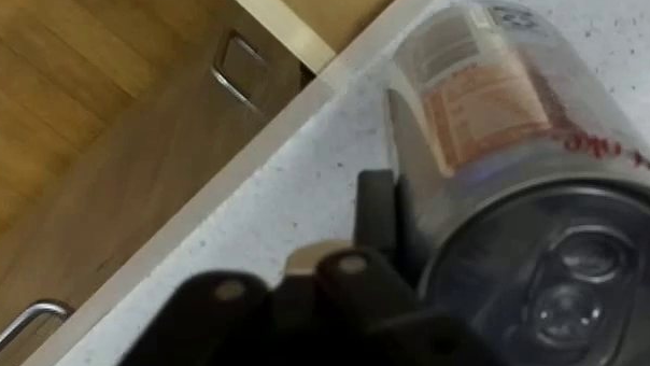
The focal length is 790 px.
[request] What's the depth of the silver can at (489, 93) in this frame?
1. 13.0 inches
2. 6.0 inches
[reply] 2
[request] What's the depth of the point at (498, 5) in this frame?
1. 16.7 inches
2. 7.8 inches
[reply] 2
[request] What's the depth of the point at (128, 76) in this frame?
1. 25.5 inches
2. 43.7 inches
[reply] 2
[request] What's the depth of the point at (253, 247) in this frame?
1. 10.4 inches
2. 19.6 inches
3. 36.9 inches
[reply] 1
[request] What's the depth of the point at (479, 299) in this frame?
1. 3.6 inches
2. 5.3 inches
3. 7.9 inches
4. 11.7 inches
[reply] 2
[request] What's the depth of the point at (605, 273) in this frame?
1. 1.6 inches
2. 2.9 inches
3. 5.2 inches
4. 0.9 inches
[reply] 3
